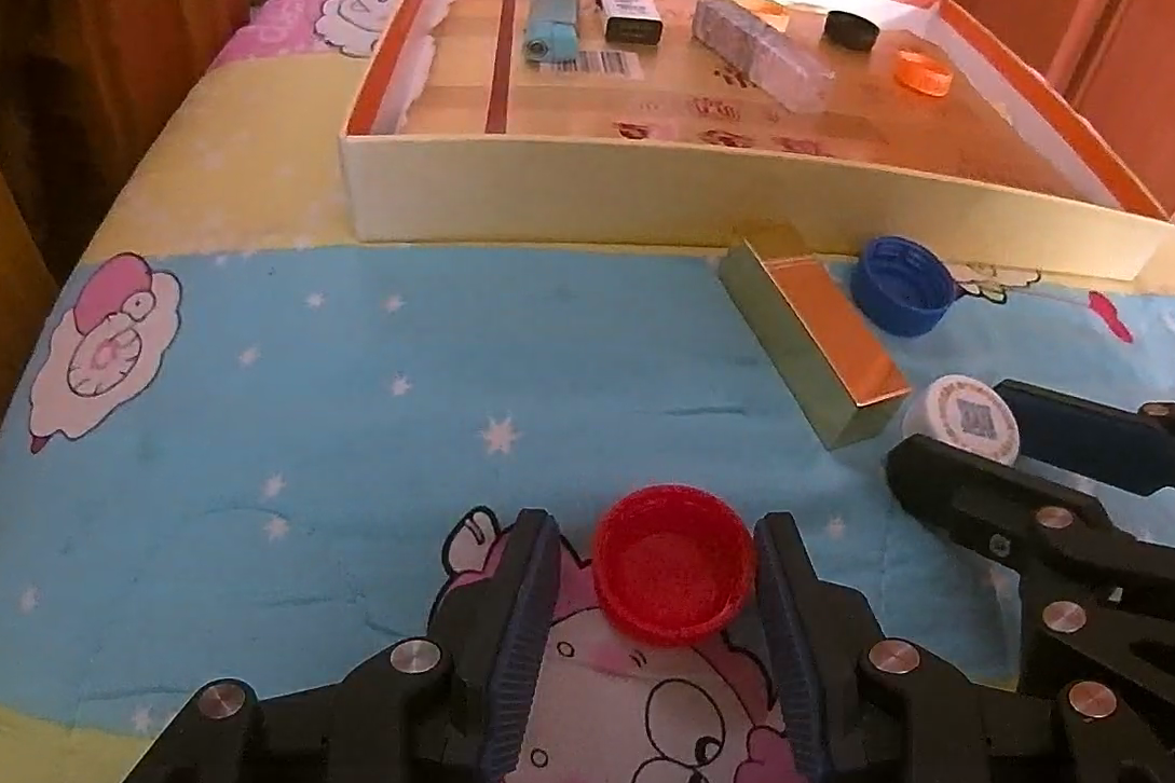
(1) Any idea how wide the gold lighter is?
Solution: ~25 millimetres
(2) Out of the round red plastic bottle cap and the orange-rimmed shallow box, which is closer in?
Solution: the round red plastic bottle cap
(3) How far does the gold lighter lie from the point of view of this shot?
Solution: ~156 millimetres
